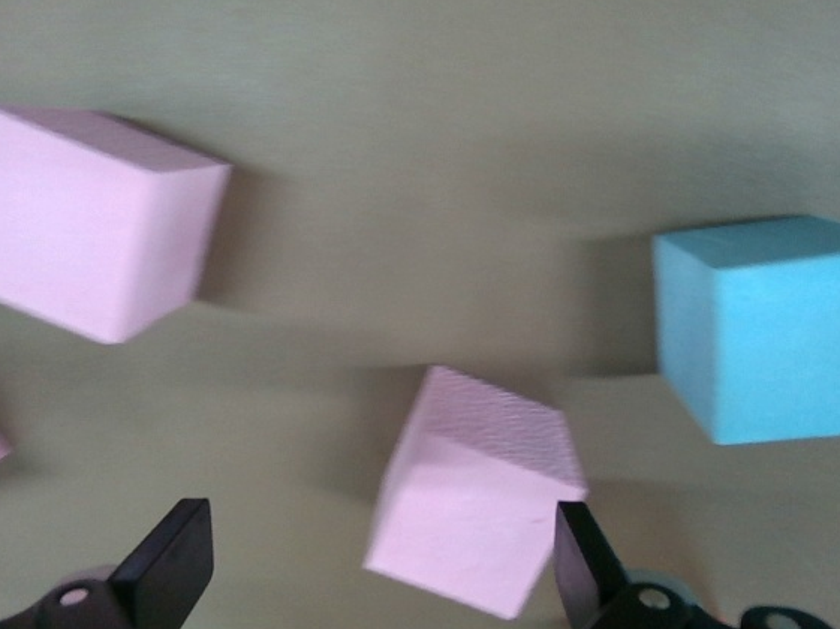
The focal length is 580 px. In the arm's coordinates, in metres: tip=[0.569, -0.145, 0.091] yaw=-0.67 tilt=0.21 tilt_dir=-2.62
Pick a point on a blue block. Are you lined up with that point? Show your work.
Blue block: at (774, 328)
Spot straight below the gripper: (405, 427)
Gap right in the picture ≈ 0.118 m
Gap up in the picture ≈ 0.049 m
Picture right, in the arm's axes = (cos(yaw), sin(yaw)) = (cos(-0.67), sin(-0.67)) = (0.784, -0.621)
Picture up, in the arm's axes = (-sin(yaw), cos(yaw)) = (0.621, 0.784)
Move = gap right * picture right + gap up * picture up = 0.118 * (0.784, -0.621) + 0.049 * (0.621, 0.784) = (0.123, -0.035) m
New position = tip + move = (0.569, -0.145) + (0.123, -0.035) = (0.692, -0.180) m
Distance to move = sqrt(0.123^2 + (-0.035)^2) = 0.128 m
Lined up (within 0.02 m)? 0.128 >= 0.02, so no
